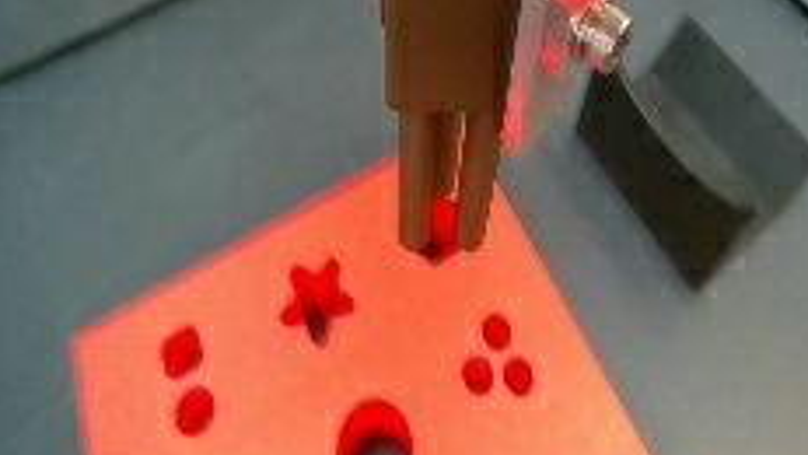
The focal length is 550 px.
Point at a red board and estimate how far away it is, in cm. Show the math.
Position in the image: (246, 390)
Edges: (78, 385), (606, 385)
Size in pixels = 606 - 78 = 528 px
Actual size ≈ 25.8 cm
Distance = focal length · actual size / size in pixels = 550 · 25.8 / 528 = 26.9 cm
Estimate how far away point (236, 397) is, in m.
0.263
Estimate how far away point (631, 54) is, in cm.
43.7
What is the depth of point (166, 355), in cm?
27.4
